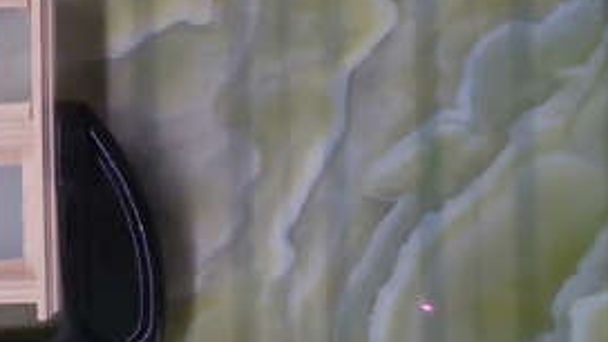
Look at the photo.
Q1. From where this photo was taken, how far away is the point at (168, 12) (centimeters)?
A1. 42.2

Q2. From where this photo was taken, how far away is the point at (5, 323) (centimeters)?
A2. 40.8

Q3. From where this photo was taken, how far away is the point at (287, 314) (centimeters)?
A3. 43.0

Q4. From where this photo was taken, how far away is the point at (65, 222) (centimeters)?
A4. 39.1

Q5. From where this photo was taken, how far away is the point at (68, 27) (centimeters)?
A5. 41.5

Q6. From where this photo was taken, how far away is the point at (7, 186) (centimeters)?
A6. 40.2

